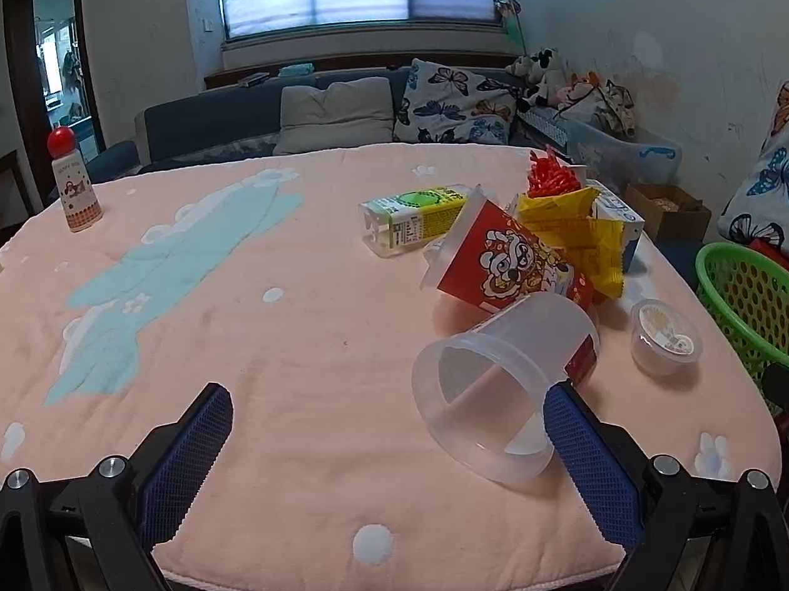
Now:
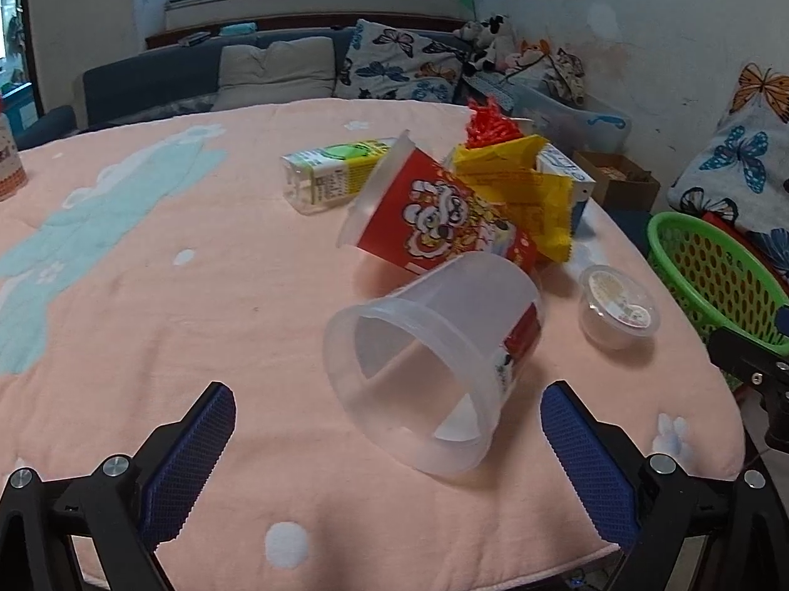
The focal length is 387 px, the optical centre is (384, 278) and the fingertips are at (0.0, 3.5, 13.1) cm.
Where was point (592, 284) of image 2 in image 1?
[642, 317]
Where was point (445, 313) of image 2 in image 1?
[518, 344]
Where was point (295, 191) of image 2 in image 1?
[373, 235]
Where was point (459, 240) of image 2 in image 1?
[526, 282]
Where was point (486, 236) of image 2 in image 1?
[549, 277]
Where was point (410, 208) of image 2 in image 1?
[485, 255]
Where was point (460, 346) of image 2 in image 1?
[532, 371]
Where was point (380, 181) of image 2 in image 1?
[458, 232]
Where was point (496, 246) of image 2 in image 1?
[558, 286]
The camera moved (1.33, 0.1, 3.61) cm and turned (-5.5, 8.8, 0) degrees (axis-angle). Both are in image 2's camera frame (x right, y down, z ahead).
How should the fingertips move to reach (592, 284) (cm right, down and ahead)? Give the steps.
In image 1: (642, 317)
Lens distortion: too large to triangulate
Depth by eye ≈ 24.0 cm
Right of the camera ≈ 14.4 cm
Down from the camera ≈ 0.4 cm
From the fingertips = (right, down, depth) - fingertips = (14.4, 0.4, 24.0) - (0.0, 3.5, 13.1) = (14.4, -3.1, 10.9) cm
Between the fingers? no
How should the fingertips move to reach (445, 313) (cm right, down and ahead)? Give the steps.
In image 1: (518, 344)
Lens distortion: too large to triangulate
Depth by eye ≈ 15.1 cm
Right of the camera = (x - centre x) · depth / focal length = (445 - 384) · 15.1 / 387 = 2.4 cm
Down from the camera = (y - centre y) · depth / focal length = (313 - 278) · 15.1 / 387 = 1.4 cm
From the fingertips = (right, down, depth) - fingertips = (2.4, 1.4, 15.1) - (0.0, 3.5, 13.1) = (2.4, -2.1, 2.0) cm
Between the fingers? no
